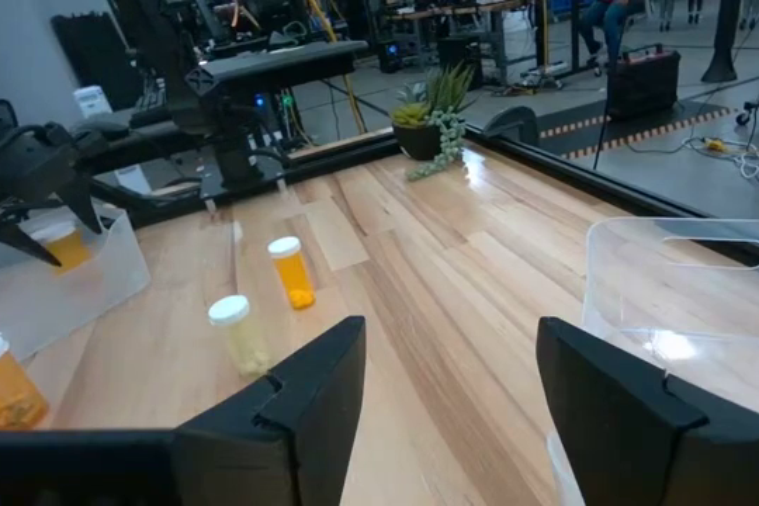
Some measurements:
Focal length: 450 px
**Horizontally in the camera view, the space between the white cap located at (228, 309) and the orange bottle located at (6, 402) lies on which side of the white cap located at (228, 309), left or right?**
left

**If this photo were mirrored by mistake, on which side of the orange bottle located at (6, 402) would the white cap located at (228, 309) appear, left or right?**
left

